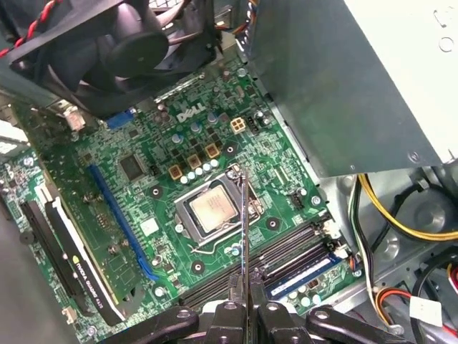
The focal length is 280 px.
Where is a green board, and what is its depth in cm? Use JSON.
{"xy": [159, 140], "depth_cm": 25.2}
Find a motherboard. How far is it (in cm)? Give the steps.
Location: (124, 203)
Edge pixels: (22, 240), (307, 174)
Apparent span = √((307 − 22)² + (240 − 174)²) = 293 px
Real span ≈ 25.1 cm
Distance = focal length × real span ÷ apparent span = 280 × 25.1 ÷ 293 = 24.0 cm
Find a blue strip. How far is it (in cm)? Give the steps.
Location: (94, 171)
Edge pixels: (91, 165), (153, 279)
Apparent span = √((153 − 91)² + (279 − 165)²) = 130 px
Real span ≈ 10.9 cm
Distance = focal length × real span ÷ apparent span = 280 × 10.9 ÷ 130 = 23.5 cm
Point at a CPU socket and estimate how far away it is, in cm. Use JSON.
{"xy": [209, 211], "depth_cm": 24.4}
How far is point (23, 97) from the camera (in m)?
0.186
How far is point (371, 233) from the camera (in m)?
0.262
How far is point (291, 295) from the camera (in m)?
0.234
